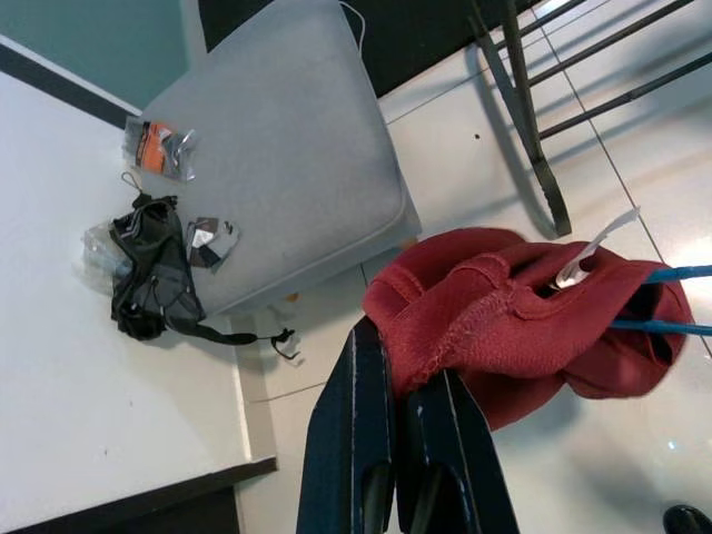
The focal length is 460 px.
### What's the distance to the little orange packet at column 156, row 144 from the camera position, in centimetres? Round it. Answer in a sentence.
The distance from the camera to the little orange packet at column 156, row 144 is 96 cm.

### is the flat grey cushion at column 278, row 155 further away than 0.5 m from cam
yes

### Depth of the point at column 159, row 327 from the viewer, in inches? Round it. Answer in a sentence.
The point at column 159, row 327 sits 36 in from the camera.

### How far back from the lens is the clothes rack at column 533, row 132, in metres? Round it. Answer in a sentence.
The estimated depth of the clothes rack at column 533, row 132 from the camera is 0.73 m.

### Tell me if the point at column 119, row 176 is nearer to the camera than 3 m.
yes

